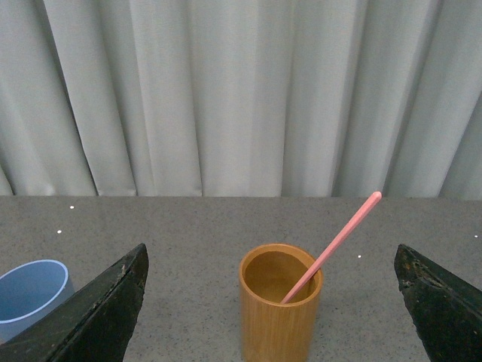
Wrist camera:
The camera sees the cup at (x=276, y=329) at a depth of 28 centimetres.
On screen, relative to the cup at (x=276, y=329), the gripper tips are higher.
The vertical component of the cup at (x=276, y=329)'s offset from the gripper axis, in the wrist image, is 19 centimetres down.
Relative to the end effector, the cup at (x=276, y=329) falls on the right.
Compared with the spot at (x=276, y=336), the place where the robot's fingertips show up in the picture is higher.
